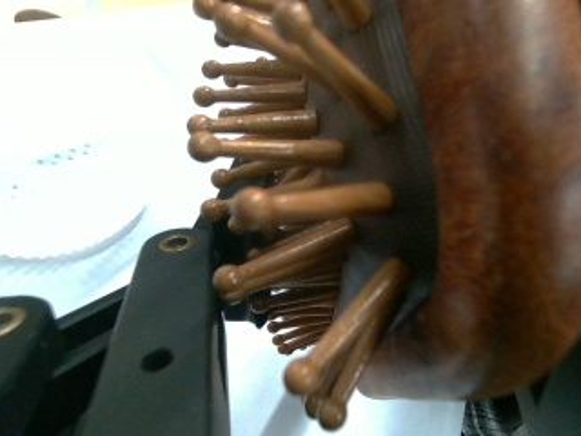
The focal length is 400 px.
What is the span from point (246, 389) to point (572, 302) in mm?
240

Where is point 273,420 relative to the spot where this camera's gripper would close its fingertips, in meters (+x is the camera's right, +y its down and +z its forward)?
(-0.024, 0.133, 0.144)

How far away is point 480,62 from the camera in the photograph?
0.04m

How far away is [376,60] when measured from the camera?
0.06 metres

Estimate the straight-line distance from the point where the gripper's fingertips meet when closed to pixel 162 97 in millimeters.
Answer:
325

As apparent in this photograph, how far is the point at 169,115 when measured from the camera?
0.37 metres

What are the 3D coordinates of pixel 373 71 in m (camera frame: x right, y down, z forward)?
(0.014, -0.025, 0.066)

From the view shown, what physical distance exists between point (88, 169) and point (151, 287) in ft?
0.84

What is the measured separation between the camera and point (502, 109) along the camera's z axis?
0.04 m

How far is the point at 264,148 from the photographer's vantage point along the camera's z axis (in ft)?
0.25

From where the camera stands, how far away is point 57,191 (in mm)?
271

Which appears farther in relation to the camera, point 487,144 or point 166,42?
point 166,42

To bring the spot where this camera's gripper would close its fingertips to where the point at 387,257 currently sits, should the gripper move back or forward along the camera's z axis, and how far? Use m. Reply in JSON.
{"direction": "back", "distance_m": 0.036}

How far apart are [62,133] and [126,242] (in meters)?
0.10

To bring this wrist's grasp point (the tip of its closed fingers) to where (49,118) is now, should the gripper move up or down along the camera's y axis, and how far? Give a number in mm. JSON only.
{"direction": "up", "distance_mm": 69}

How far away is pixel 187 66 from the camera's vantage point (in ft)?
1.40

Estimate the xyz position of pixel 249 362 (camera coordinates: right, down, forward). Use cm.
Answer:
(-2.7, 9.7, 26.6)

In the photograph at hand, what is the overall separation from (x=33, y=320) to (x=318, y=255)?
0.162ft

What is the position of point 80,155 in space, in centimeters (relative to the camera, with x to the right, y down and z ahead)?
(-15.1, -4.6, 29.9)

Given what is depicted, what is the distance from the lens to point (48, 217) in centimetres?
25.8

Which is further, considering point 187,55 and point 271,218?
point 187,55

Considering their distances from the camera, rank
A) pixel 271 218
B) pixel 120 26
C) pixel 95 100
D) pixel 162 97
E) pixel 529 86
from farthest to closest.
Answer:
pixel 120 26 → pixel 162 97 → pixel 95 100 → pixel 271 218 → pixel 529 86

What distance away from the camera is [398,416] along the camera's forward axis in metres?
0.29

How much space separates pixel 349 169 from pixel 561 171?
0.04 m

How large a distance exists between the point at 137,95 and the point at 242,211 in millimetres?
348

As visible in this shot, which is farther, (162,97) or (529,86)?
(162,97)

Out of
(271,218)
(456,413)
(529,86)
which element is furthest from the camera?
(456,413)
